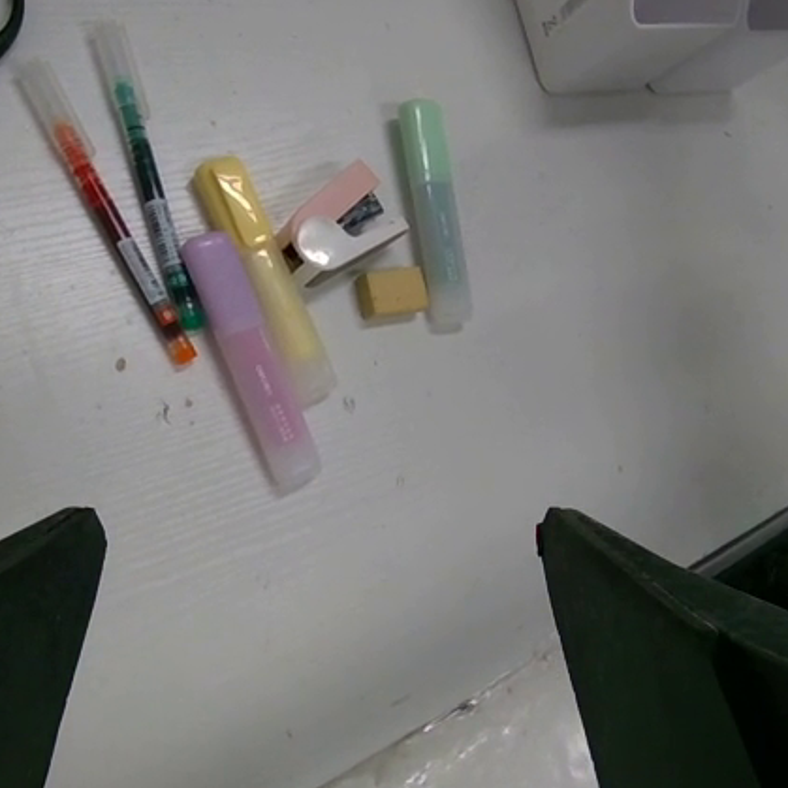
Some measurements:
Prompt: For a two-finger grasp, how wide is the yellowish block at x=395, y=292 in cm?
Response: 2.4 centimeters.

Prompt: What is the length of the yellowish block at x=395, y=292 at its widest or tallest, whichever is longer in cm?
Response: 3.6 centimeters.

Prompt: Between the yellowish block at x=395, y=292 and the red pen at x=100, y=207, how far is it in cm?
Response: 14.2 centimeters.

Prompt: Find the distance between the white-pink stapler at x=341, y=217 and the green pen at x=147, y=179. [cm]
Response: 8.8 centimeters.

